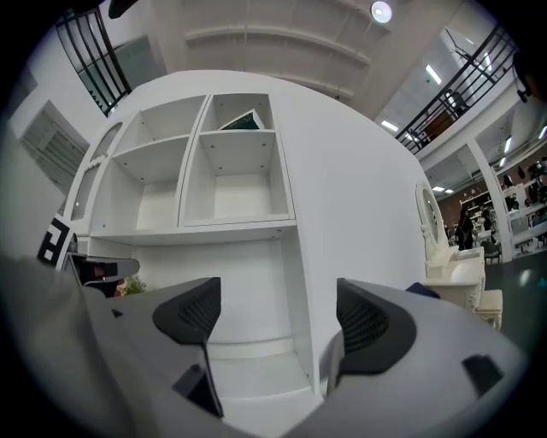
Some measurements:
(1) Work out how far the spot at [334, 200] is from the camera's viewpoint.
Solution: I'd estimate 63.9cm.
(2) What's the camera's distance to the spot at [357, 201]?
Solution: About 67.1cm from the camera.
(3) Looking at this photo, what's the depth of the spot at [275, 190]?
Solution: 46.0cm.
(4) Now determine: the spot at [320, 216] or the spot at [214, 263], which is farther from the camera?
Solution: The spot at [320, 216] is further away.
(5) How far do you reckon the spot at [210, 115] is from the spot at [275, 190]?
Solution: Around 43.8cm, point to point.
